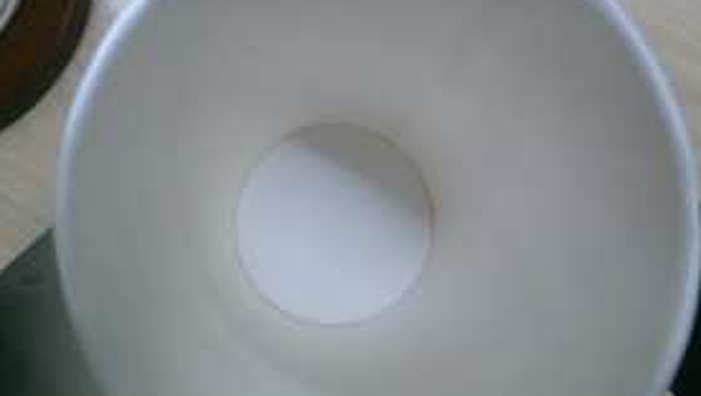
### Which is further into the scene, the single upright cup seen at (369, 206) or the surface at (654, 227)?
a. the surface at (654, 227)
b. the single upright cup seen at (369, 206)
b

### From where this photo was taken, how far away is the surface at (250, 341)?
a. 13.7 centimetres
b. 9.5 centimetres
b

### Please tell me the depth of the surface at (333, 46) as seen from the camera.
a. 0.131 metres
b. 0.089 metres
b

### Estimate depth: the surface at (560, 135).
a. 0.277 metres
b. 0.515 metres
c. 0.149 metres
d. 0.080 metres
d

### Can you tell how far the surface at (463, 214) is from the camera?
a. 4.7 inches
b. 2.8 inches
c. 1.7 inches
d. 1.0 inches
a

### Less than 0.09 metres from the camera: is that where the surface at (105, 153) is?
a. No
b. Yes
b

